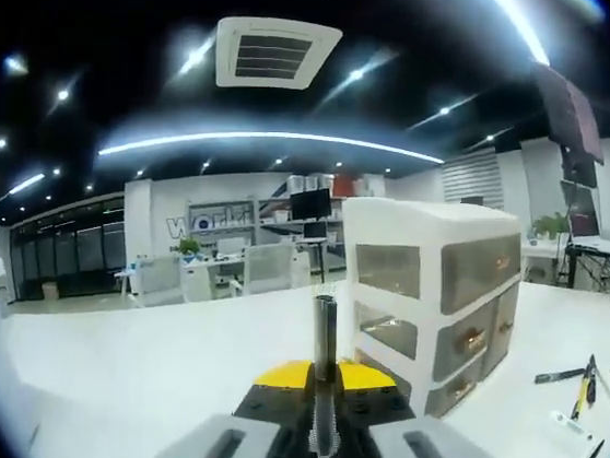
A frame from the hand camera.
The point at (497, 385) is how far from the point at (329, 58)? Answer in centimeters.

about 271.7 cm

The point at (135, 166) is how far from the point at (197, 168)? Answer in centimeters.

about 146.4 cm

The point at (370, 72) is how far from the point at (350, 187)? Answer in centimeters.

about 345.8 cm

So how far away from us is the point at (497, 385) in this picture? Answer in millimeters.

about 170 mm

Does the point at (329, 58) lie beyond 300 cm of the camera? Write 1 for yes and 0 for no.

0

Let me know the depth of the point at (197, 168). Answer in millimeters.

about 4631 mm

